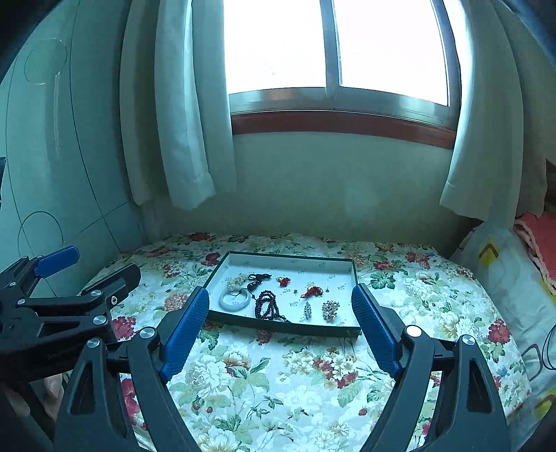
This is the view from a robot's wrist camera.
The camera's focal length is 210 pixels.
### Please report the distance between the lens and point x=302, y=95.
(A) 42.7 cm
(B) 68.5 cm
B

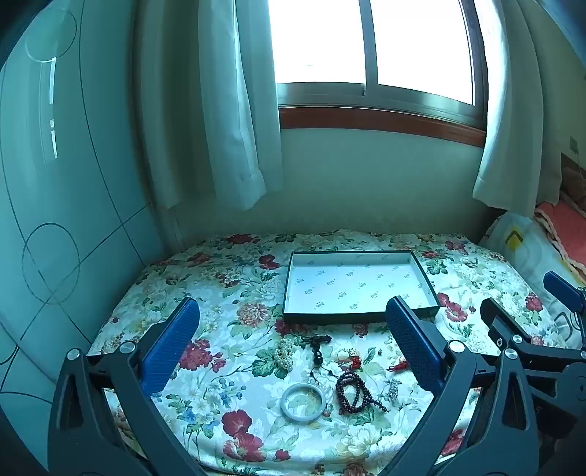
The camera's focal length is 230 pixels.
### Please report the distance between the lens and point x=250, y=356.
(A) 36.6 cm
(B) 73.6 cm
A

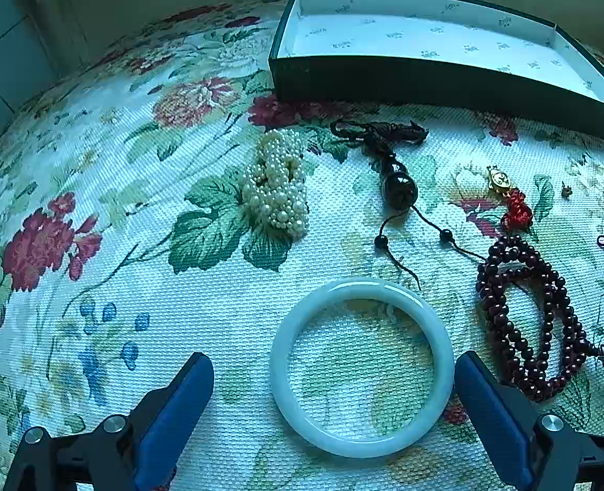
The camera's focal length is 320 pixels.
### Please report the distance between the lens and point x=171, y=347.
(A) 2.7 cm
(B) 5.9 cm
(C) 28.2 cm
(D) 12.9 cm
D

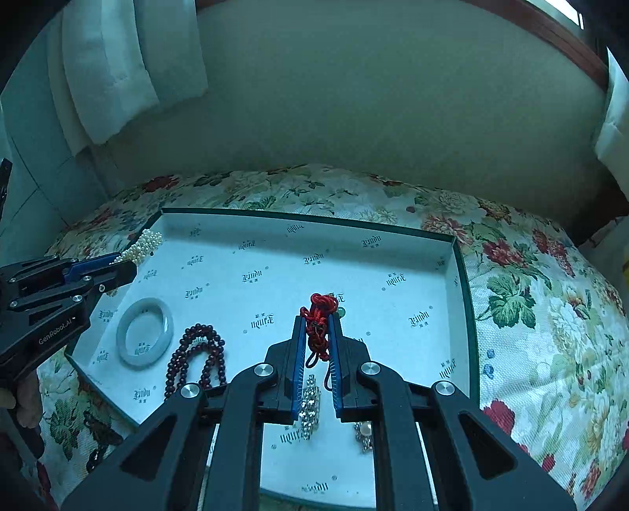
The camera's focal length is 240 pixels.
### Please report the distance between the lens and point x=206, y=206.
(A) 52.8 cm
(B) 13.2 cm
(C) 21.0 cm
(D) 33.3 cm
D

